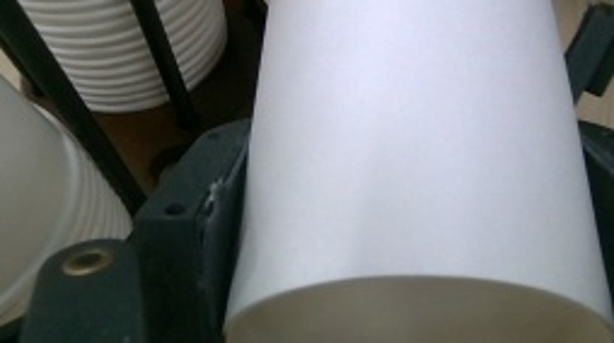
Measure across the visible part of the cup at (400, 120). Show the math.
Physical size ≈ 4.7 cm
Endpoints: (252, 120), (576, 120)
Size in pixels = 576 - 252 = 324 px
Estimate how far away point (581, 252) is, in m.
0.062
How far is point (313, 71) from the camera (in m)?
0.073
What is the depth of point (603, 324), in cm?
6.1
